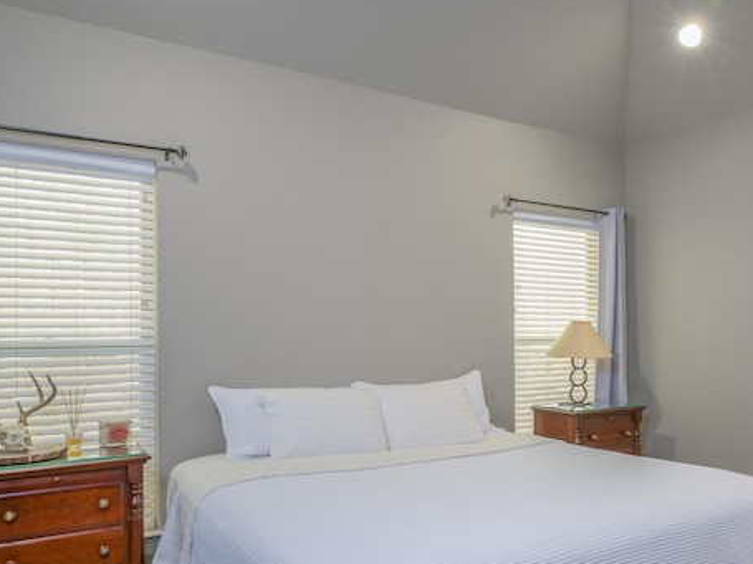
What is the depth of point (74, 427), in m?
2.79
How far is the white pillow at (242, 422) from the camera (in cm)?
294.3
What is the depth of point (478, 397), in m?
3.70
